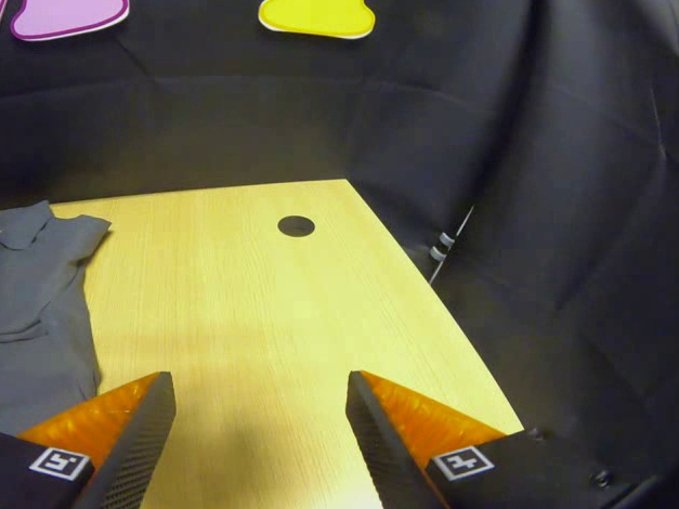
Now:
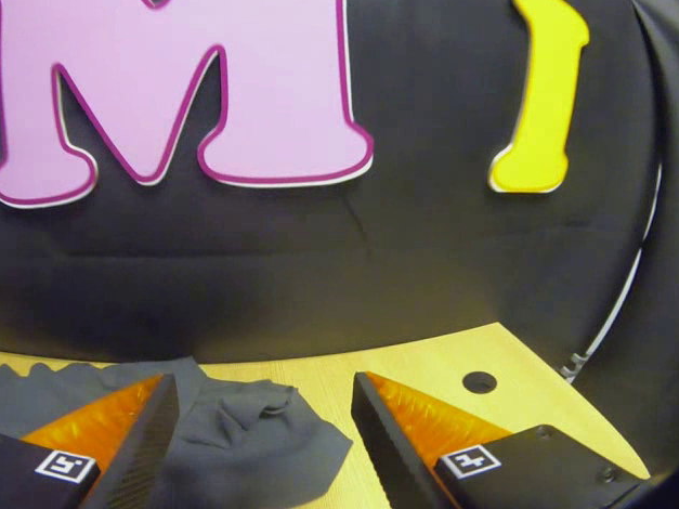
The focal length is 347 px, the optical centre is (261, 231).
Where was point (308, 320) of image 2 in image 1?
[118, 152]
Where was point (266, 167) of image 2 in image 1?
[54, 29]
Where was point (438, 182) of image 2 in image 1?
[200, 24]
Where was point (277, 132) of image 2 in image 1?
[59, 5]
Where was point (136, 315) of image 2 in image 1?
out of view
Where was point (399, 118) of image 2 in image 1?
out of view
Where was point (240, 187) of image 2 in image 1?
[38, 42]
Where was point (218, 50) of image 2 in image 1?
out of view
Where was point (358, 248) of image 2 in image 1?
[139, 83]
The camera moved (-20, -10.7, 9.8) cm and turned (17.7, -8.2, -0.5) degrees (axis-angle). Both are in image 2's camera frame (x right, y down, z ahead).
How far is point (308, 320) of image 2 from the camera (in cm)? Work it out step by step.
In image 1: (118, 152)
Lens distortion: too large to triangulate
Estimated depth: about 42.1 cm
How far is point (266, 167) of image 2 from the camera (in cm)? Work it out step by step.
In image 1: (54, 29)
Lens distortion: too large to triangulate
Estimated depth: about 29.2 cm
